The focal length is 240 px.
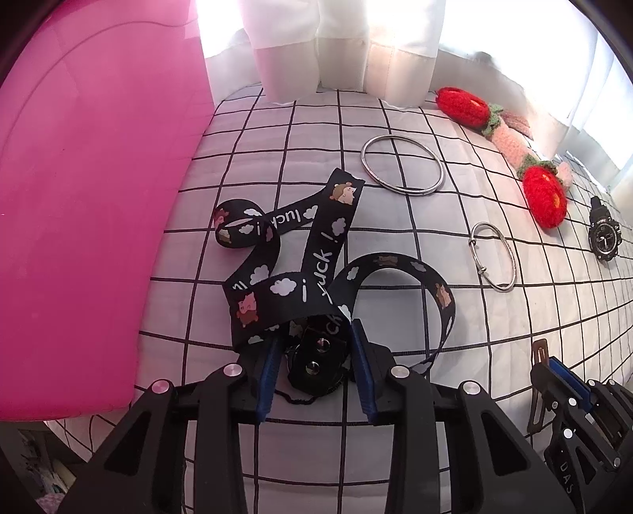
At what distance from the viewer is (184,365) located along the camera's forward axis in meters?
0.122

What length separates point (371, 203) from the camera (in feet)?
0.539

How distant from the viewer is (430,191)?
16.7 centimetres

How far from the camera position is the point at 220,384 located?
0.068 metres

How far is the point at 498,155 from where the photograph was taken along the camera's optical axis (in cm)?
19.5

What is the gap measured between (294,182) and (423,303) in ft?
0.404

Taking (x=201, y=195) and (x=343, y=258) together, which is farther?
(x=201, y=195)

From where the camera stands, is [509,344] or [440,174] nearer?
[509,344]

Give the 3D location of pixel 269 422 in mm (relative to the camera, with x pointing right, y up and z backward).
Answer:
(-25, -85, -110)

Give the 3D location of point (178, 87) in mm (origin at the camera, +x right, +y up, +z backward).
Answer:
(-109, 140, -130)

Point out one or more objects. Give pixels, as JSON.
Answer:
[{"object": "lanyard", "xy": [317, 277]}]

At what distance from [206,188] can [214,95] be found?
0.506 ft

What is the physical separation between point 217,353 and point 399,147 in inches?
8.38

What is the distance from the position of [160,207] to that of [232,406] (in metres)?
0.147

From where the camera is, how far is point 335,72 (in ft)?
0.704

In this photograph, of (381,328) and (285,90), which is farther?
(285,90)

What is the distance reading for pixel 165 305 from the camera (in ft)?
0.447

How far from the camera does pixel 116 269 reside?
0.334 feet
